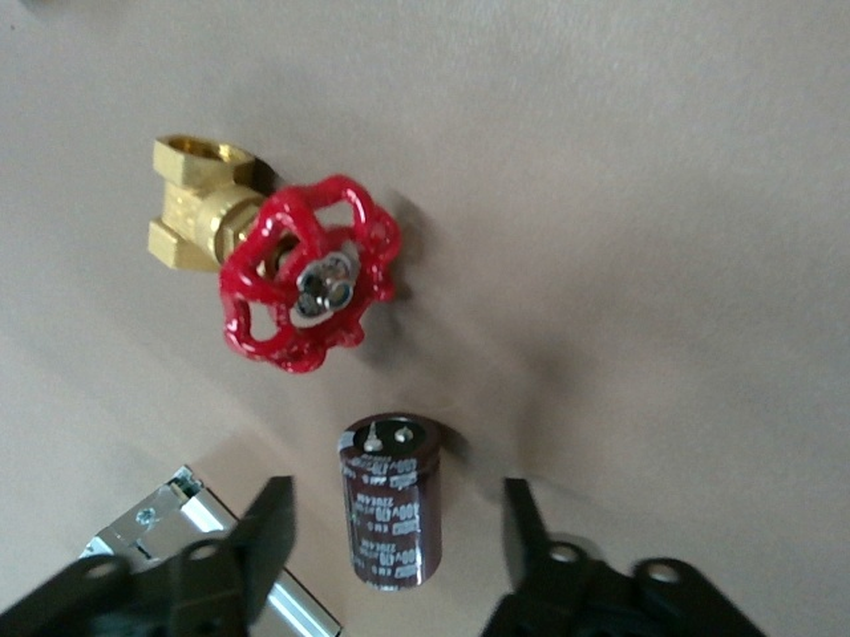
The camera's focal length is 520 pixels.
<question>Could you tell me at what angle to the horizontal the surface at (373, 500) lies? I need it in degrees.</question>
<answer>4</answer>
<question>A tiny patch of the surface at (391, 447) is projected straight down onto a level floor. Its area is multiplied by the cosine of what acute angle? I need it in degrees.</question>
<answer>85</answer>
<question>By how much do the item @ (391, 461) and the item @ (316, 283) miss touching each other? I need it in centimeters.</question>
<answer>2.7</answer>
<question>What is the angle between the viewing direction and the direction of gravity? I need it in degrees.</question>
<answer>29</answer>
